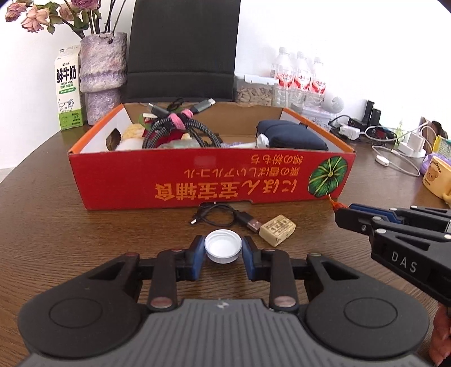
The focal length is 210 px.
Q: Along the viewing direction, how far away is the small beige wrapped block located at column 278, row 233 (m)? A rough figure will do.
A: about 0.19 m
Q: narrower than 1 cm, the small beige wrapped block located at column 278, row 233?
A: nope
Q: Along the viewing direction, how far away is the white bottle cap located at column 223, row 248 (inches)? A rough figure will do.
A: about 6 in
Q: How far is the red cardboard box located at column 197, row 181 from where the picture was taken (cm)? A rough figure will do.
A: about 20 cm
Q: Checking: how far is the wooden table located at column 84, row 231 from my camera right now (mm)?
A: about 177 mm
